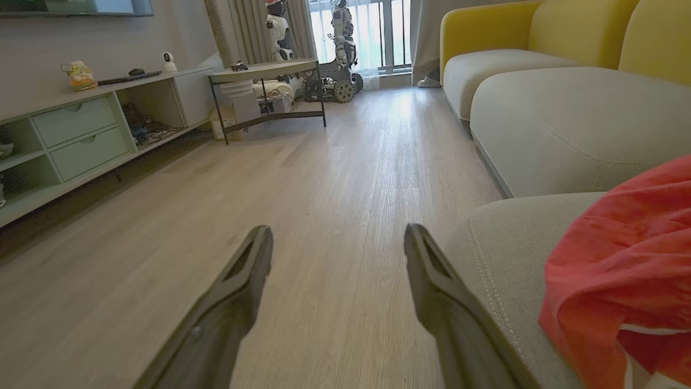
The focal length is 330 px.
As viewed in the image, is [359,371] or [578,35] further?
[578,35]

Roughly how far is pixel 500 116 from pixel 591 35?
0.861 m

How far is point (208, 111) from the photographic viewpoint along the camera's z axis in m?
2.286

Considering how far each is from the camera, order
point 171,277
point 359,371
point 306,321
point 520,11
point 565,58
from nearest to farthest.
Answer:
point 359,371 < point 306,321 < point 171,277 < point 565,58 < point 520,11

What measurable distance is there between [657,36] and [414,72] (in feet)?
6.980

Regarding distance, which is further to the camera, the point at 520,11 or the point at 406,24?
the point at 406,24

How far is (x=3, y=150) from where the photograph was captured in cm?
123.8

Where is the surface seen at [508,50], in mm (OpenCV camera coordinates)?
(1013, -896, 2057)

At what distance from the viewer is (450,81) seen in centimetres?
219.0

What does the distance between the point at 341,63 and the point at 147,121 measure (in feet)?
5.823

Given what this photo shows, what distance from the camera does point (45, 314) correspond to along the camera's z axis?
2.945ft

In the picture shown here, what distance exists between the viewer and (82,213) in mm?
1504

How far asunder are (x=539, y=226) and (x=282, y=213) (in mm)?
978

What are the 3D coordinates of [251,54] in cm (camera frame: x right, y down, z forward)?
(-99.7, -147.5, 341.6)

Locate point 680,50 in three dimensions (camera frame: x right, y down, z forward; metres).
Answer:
(1.064, -0.457, 1.029)

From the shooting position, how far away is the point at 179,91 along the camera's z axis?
200.6cm

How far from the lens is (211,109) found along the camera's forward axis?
2319 millimetres

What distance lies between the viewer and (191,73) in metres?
2.109

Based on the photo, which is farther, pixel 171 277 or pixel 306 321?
pixel 171 277

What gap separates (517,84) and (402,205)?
61.5 cm

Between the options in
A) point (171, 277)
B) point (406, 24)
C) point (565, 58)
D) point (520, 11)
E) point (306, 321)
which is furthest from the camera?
point (406, 24)

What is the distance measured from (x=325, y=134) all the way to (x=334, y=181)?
803 millimetres

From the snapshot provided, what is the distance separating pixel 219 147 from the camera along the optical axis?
7.263 ft
